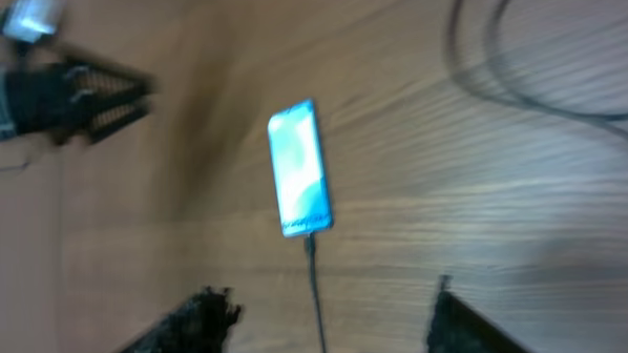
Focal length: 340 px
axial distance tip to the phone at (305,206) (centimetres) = 29
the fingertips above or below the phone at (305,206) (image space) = below
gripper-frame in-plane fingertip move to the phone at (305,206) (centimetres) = 4 to the left; 13 down
